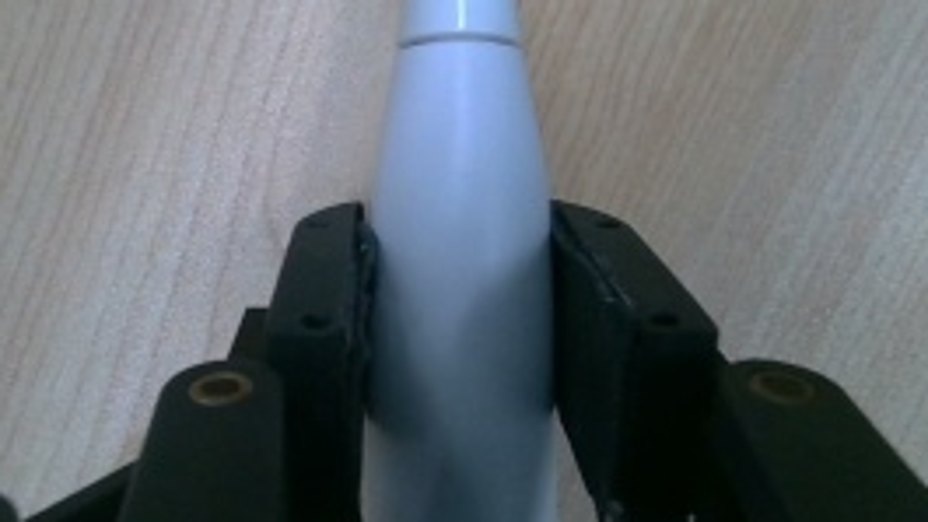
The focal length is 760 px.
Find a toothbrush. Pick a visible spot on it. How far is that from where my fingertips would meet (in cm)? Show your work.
Where the fingertips would meet: pixel (440, 275), depth ≈ 11.4 cm
Toothbrush: pixel (460, 460), depth ≈ 8.3 cm
Ahead = object depth - fingertip depth = 8.3 - 11.4 = -3.1 cm
Right of the fingertips ≈ 0.0 cm
Down from the fingertips ≈ 1.8 cm
Total distance = √(ahead² + right² + down²) = √((-3.1)² + 0.0² + 1.8²) = 3.6 cm
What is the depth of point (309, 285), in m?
0.078
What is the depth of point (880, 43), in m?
0.109
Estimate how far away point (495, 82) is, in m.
0.085
